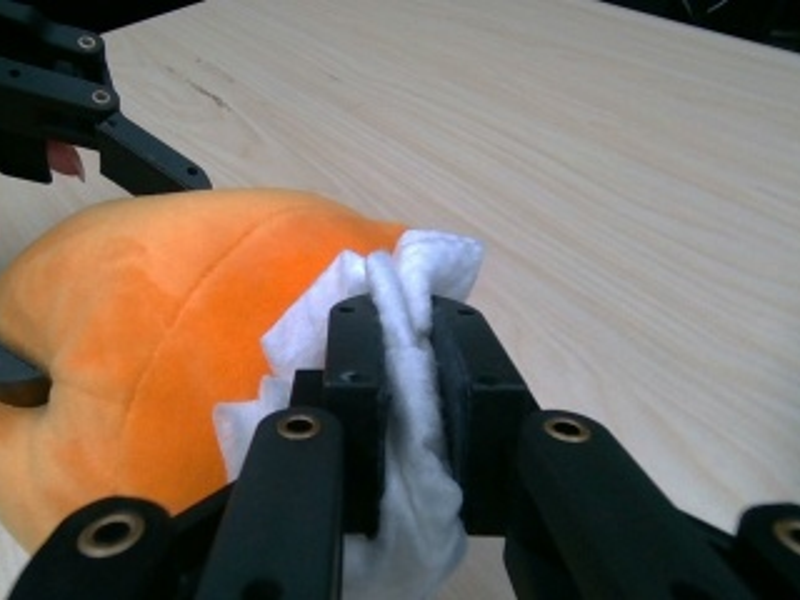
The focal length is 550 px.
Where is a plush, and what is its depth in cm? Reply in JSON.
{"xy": [138, 301], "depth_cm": 11.0}
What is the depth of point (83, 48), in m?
0.171
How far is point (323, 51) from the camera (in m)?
0.435
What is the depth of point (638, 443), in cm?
19.4
